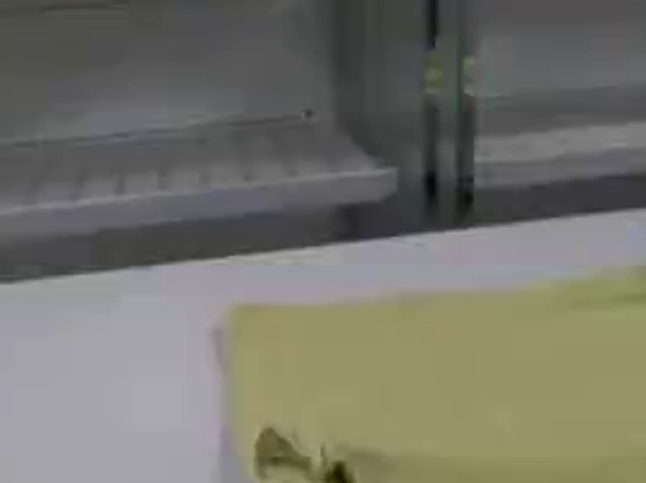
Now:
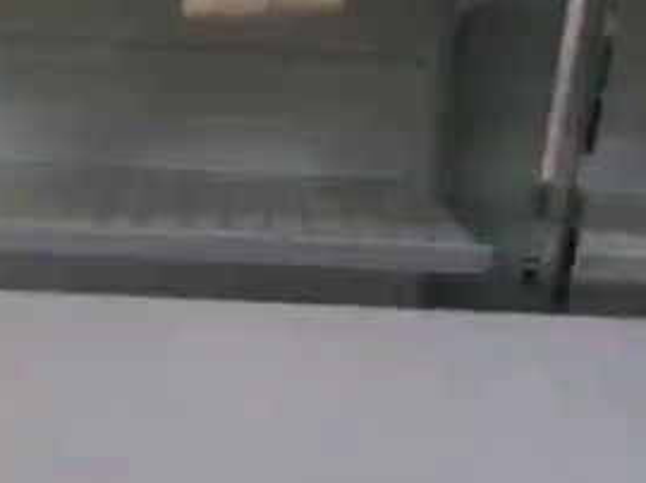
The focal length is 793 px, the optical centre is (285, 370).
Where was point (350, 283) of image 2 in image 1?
[266, 227]
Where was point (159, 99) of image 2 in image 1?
[35, 66]
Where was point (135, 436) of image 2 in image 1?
out of view
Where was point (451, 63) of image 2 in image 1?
out of view
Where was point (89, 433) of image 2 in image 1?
out of view
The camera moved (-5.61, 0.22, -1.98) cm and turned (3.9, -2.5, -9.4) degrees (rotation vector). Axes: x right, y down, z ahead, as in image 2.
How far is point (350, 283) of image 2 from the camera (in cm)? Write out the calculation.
Match in image 1: (266, 227)
Lens distortion: small
Corrected for the turn = (266, 227) rotated by (-3.9, 2.5, 9.4) degrees = (319, 284)
Parallax in x = 319 − 350 = -31 px
Pixels from centre = 319 − 285 = 34 px
Depth = (focal length × move right − pixels from centre × move ahead) / parallax = (793 × (-5.61) − 34 × (-1.98)) / (-31) = (-4448.73 − (-67.32)) / (-31) = -4381.41 / (-31) = 141.3 cm
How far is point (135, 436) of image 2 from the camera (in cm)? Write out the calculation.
Match in image 1: out of view, so can't triangulate
Depth by eye ≈ 39.4 cm
